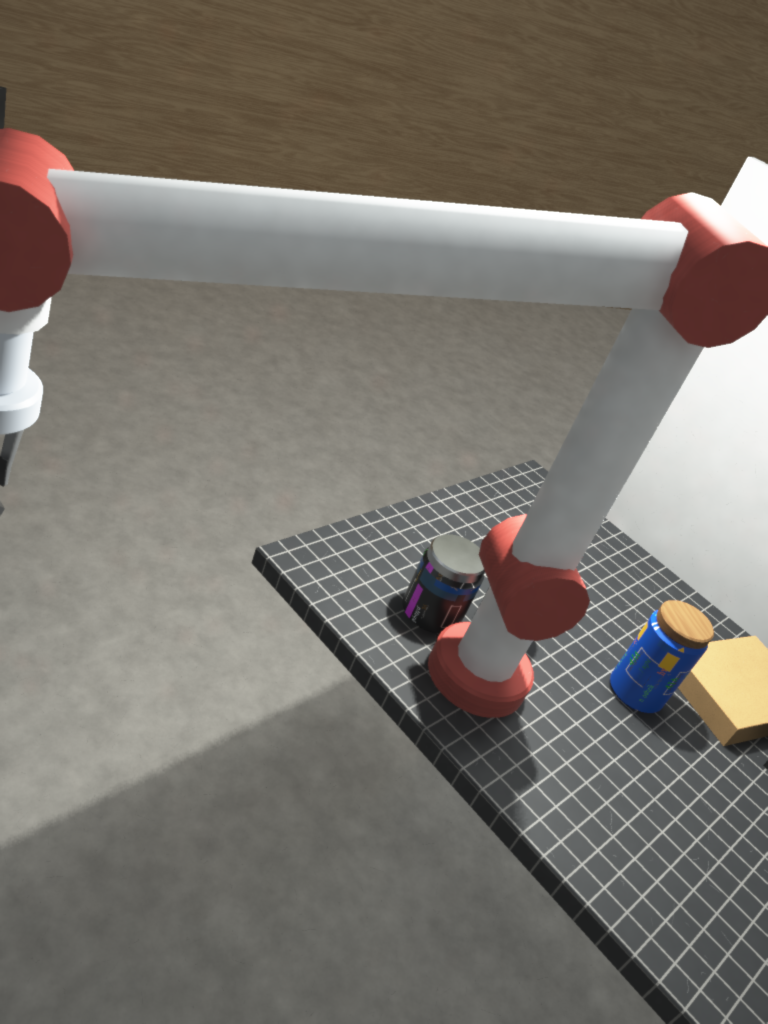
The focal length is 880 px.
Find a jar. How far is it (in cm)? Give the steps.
Pixel: (661, 656)
Edges: (627, 705), (696, 608)
Size in pixels = √((696 - 627)² + (705 - 608)²) = 119 px
Actual size ≈ 14.2 cm
Distance from the camera = focal length × actual size / size in pixels = 880 × 14.2 / 119 = 105.0 cm
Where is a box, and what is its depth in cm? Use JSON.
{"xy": [731, 689], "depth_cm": 109.9}
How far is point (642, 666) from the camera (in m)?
1.031
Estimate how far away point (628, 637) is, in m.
1.172
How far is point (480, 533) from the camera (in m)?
1.251
